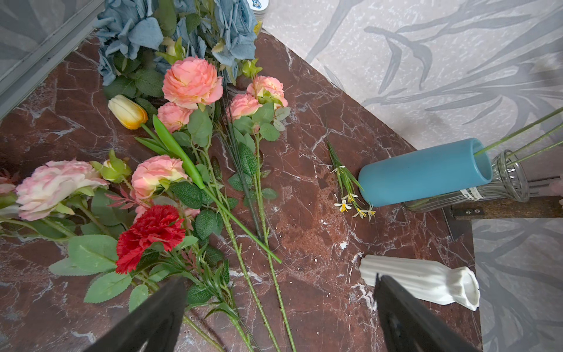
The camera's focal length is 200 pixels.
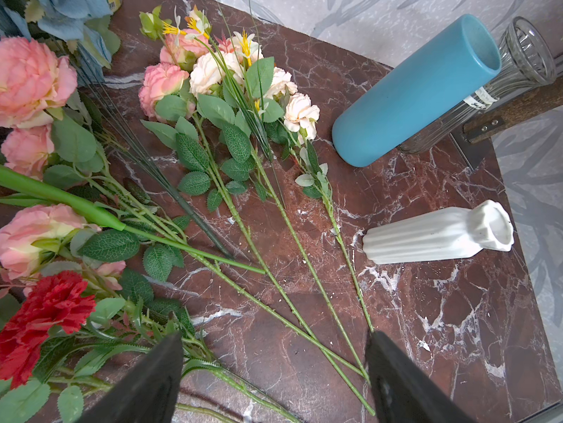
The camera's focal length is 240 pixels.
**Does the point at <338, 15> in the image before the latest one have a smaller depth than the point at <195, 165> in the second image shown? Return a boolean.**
False

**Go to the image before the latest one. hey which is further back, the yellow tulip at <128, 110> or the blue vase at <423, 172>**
The blue vase.

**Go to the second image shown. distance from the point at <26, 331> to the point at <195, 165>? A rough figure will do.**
212 mm.

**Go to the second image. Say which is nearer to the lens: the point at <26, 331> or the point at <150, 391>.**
The point at <150, 391>.

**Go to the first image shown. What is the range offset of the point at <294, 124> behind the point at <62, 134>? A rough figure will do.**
182 mm.

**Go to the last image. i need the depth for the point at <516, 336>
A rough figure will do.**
524 mm.

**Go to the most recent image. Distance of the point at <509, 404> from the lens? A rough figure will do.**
466 mm.

